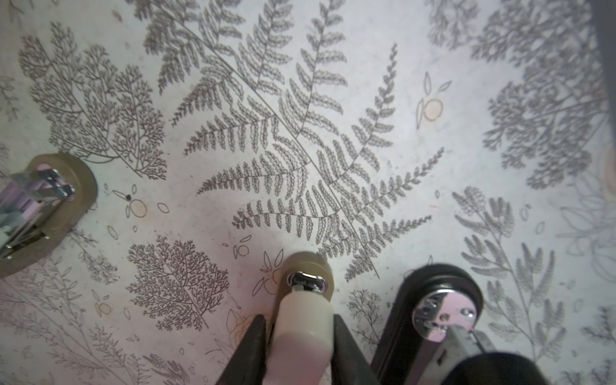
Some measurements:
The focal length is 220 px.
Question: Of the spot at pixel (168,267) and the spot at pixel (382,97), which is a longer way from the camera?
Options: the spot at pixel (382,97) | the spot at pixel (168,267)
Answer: the spot at pixel (168,267)

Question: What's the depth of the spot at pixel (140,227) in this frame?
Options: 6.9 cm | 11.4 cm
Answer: 11.4 cm

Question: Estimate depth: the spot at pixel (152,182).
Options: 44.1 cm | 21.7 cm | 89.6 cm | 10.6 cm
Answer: 10.6 cm

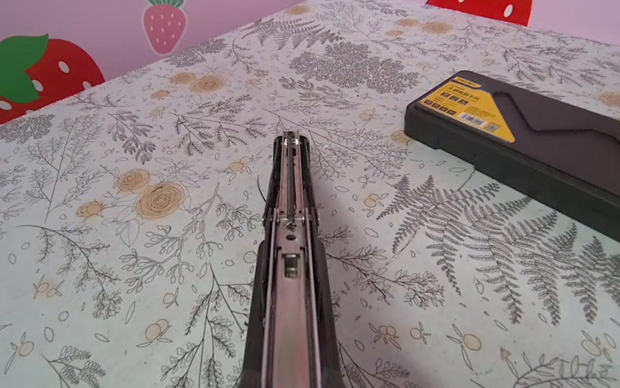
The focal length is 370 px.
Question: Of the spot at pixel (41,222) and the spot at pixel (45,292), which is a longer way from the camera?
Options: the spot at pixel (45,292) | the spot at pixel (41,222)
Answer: the spot at pixel (41,222)

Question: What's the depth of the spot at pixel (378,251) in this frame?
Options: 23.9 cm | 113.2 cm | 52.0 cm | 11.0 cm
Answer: 23.9 cm

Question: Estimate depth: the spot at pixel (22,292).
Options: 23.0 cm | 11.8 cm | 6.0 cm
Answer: 23.0 cm

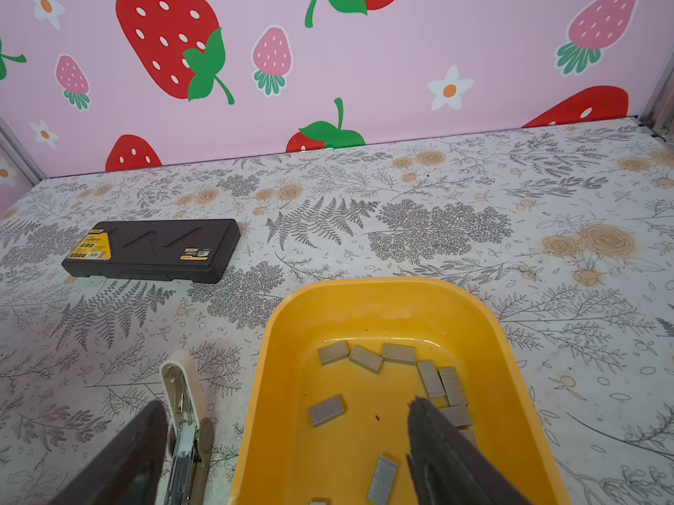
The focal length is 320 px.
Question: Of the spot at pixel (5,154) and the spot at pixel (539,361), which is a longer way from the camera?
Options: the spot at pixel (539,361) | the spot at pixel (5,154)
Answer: the spot at pixel (5,154)

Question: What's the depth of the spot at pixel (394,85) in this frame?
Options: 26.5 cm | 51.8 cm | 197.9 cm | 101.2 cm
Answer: 51.8 cm

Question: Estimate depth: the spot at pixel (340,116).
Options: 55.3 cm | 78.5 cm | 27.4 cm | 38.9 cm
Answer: 55.3 cm

